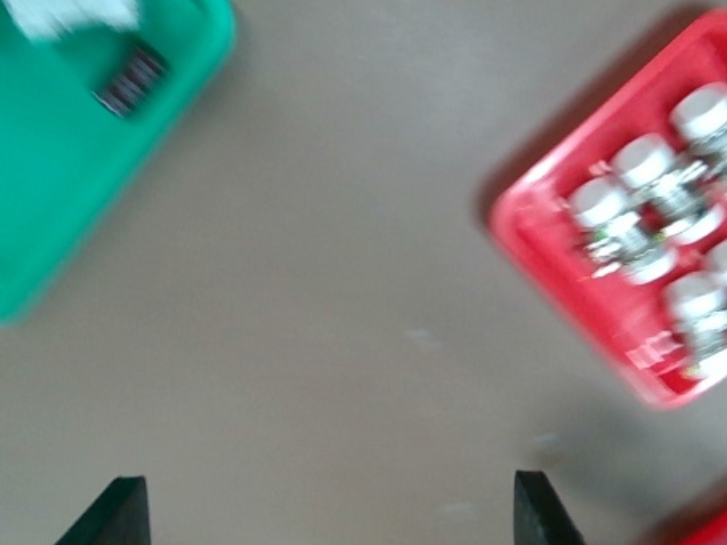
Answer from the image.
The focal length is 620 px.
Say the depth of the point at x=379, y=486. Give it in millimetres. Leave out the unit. 683
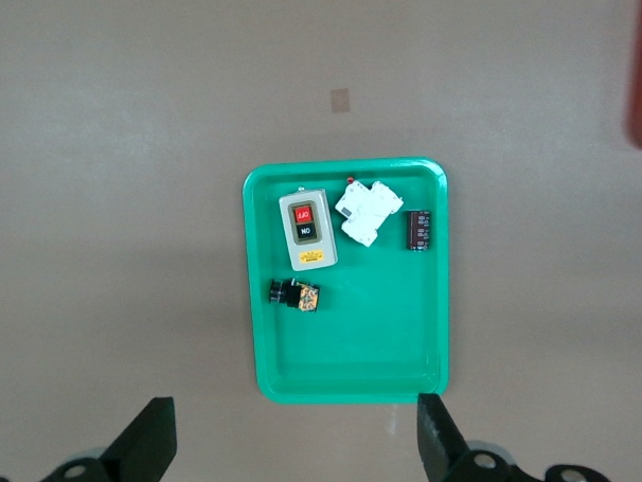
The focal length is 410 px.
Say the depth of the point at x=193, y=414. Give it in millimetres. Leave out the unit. 621
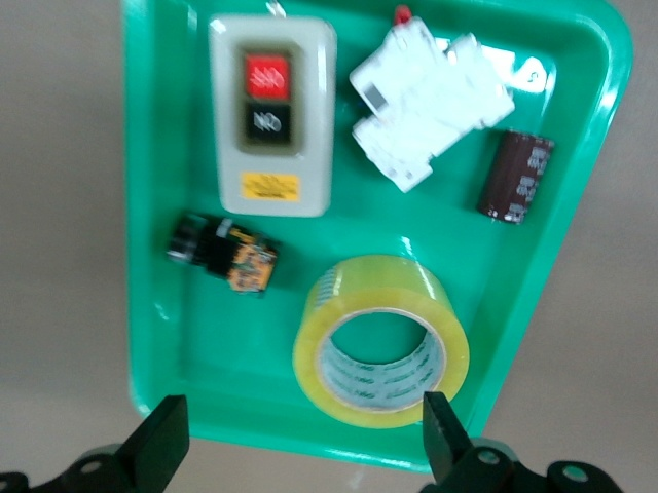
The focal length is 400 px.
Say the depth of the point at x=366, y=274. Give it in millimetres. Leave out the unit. 253
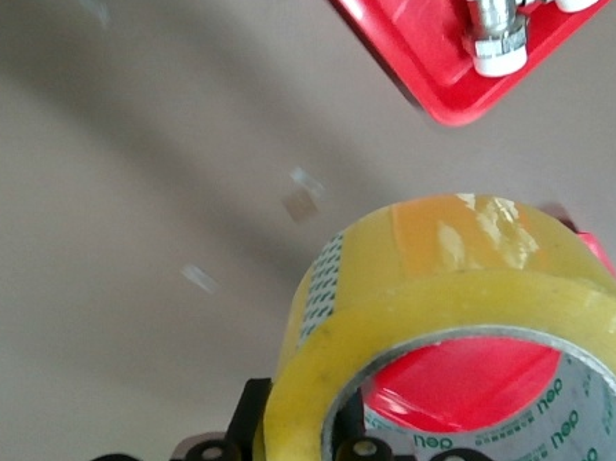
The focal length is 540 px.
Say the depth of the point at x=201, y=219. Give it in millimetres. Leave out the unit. 457
